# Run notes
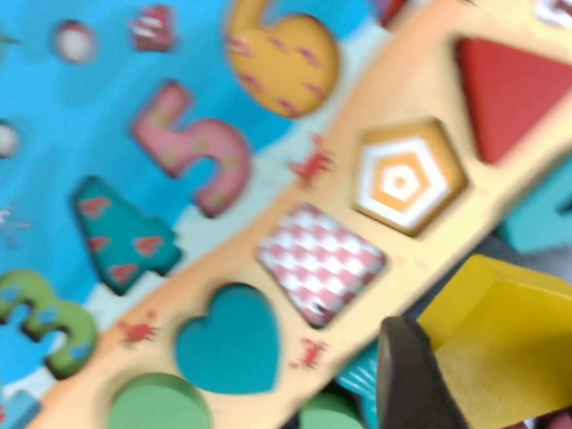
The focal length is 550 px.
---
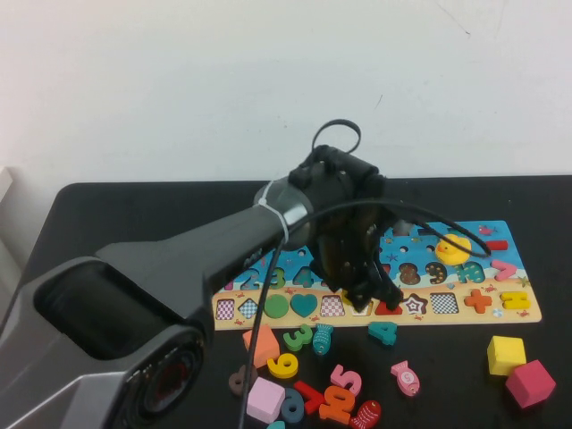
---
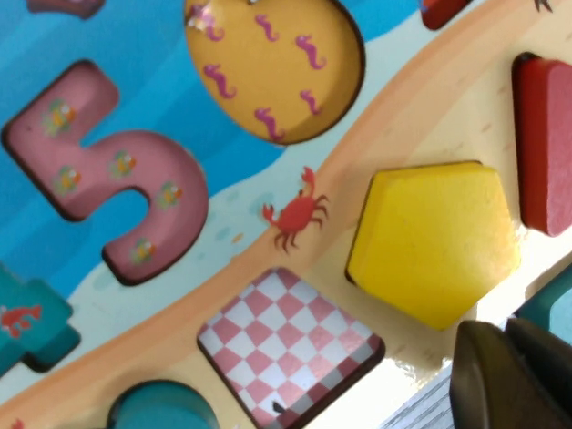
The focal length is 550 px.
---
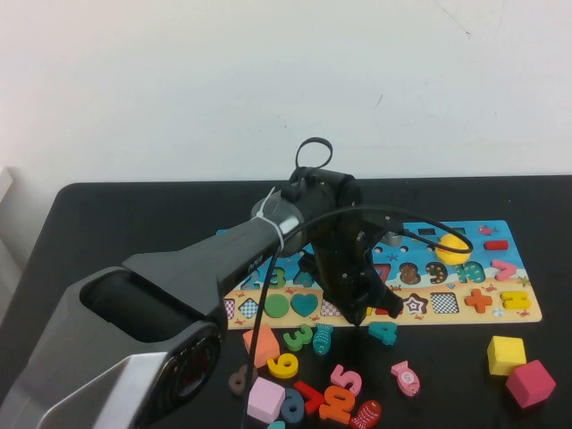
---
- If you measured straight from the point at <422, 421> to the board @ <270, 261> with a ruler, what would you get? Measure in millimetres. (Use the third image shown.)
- 62 millimeters
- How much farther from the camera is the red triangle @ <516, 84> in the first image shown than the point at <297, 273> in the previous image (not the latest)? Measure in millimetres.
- 40 millimeters
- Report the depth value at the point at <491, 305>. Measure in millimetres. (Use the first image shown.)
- 101 millimeters
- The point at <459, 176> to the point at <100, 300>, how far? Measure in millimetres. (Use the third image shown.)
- 75 millimeters
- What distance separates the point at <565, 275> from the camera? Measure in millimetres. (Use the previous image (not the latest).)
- 123 millimeters
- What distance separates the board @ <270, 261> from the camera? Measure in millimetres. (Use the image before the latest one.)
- 113 millimeters
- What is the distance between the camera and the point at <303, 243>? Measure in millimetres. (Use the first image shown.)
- 176 millimeters
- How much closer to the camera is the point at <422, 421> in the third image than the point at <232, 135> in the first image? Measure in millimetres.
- 28 millimeters
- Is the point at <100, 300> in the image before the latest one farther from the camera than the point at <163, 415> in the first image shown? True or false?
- False
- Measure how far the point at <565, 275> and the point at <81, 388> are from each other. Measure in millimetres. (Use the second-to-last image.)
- 106 millimeters
